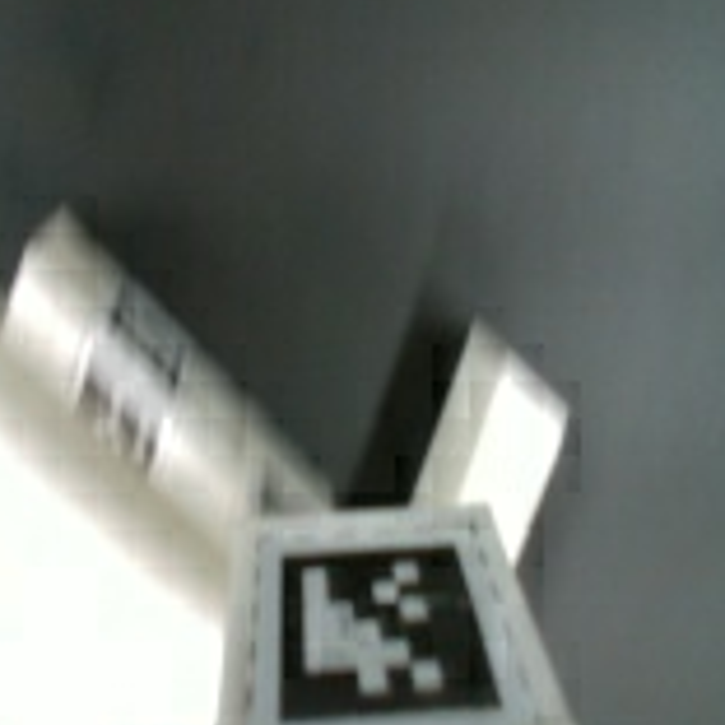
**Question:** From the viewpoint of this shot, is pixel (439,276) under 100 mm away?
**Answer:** No.

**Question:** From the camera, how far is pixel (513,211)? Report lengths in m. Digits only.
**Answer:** 0.223

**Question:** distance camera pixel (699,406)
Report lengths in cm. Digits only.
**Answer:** 24.0

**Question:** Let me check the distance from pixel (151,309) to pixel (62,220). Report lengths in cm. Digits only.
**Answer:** 2.7

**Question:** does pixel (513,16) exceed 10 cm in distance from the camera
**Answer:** Yes.

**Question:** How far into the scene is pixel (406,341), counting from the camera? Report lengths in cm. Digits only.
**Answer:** 22.3

